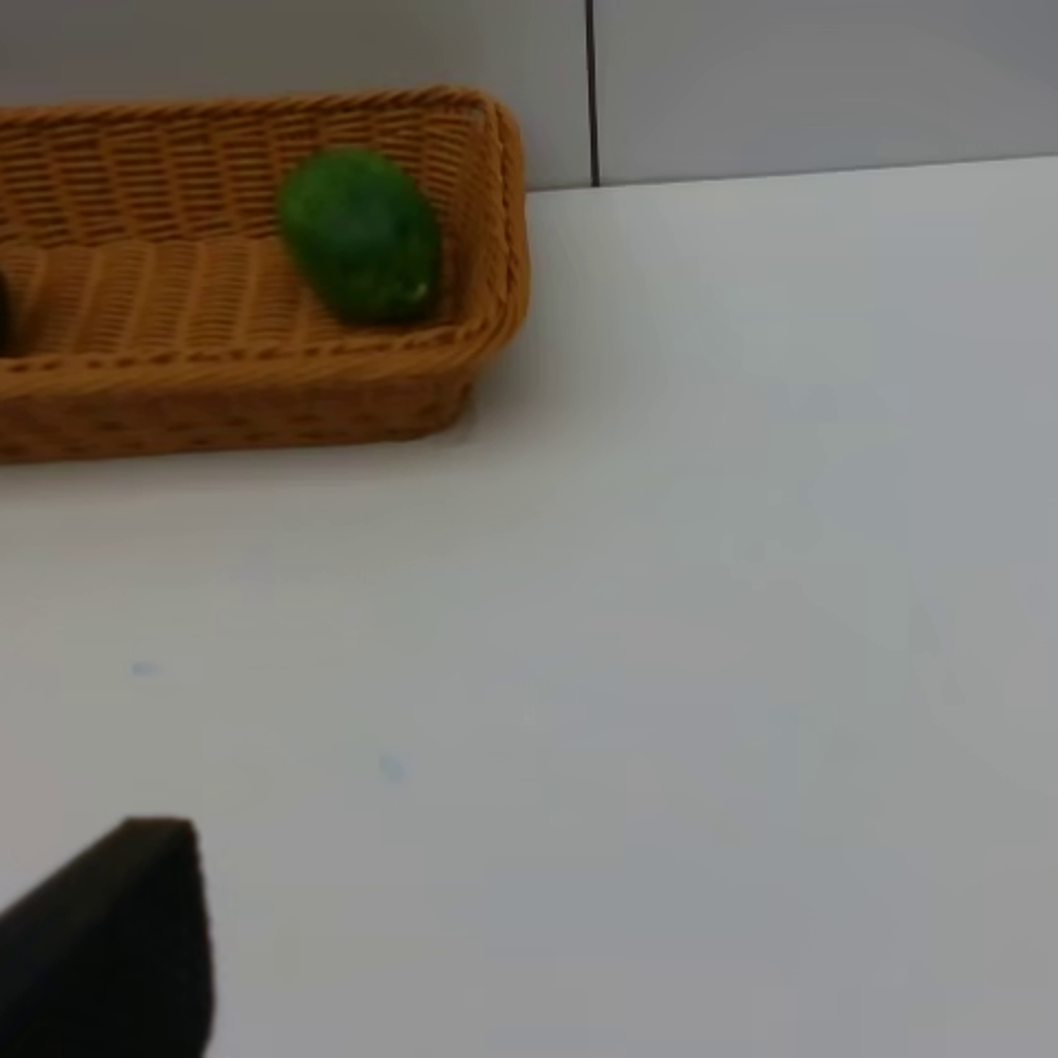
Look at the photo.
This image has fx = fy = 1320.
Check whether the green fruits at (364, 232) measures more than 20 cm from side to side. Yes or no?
No.
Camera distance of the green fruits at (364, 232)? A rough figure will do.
About 56 cm.
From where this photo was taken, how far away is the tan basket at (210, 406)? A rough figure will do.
About 51 cm.
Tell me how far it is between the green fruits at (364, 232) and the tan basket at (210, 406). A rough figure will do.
About 10 cm.
